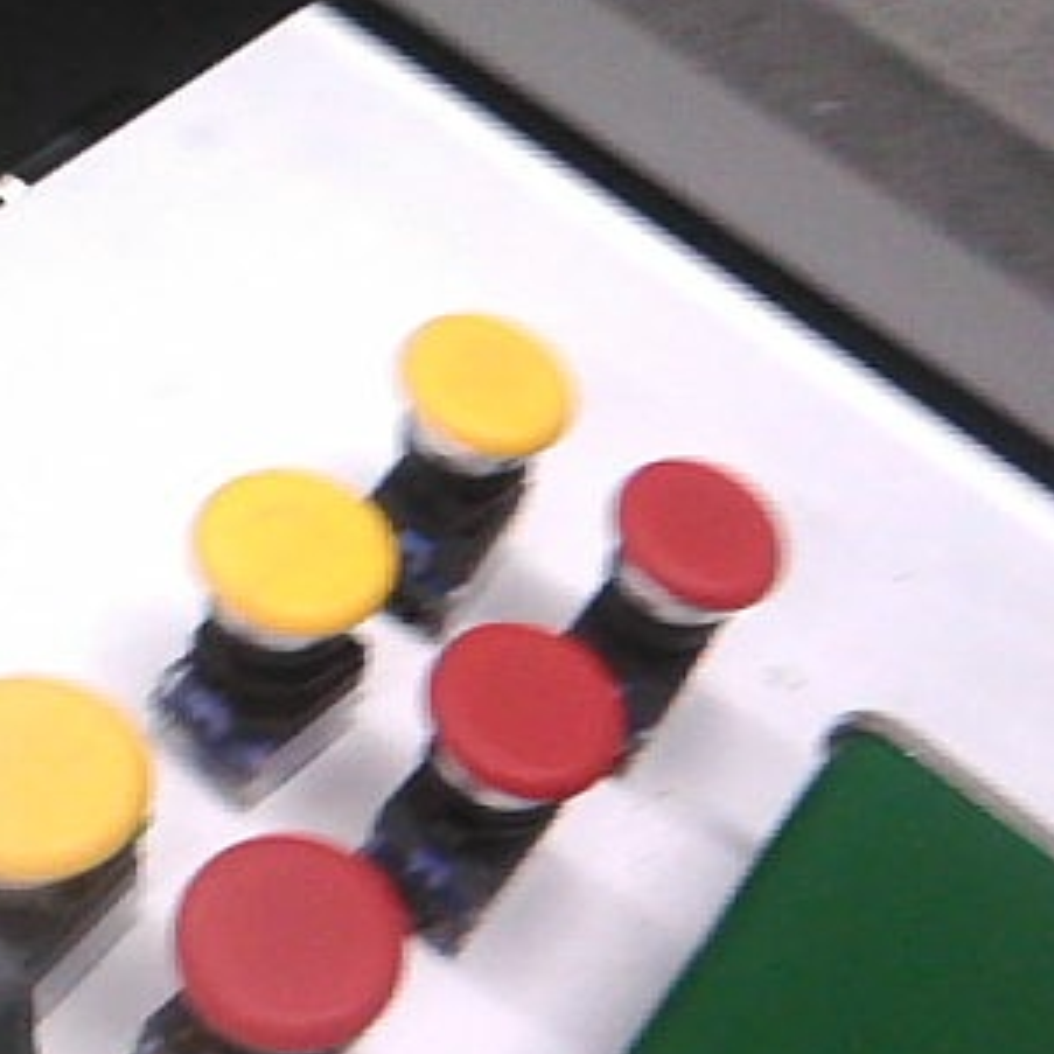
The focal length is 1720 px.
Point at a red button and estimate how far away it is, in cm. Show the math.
Position in the image: (288, 922)
Opposite edges: (175, 926), (400, 963)
Size in pixels = √((400 - 175)² + (963 - 926)²) = 228 px
True size ≈ 3.7 cm
Depth = focal length · true size / size in pixels = 1720 · 3.7 / 228 = 27.9 cm
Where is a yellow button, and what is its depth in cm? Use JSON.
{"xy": [26, 772], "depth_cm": 28.3}
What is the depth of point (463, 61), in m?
0.523
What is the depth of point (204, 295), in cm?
44.6
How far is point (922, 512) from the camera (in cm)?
48.1
